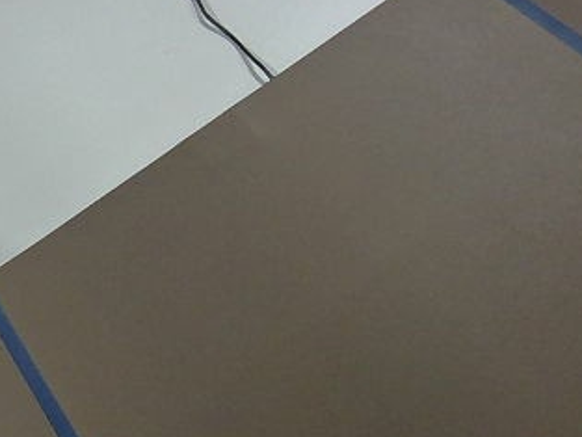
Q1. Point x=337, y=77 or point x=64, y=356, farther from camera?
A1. Point x=337, y=77.

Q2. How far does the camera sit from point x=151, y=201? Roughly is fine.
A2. 56 cm.

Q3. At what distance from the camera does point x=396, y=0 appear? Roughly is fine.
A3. 62 cm.

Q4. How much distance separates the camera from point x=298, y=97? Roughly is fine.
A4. 59 cm.

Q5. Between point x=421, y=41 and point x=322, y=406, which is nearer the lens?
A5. Point x=322, y=406.

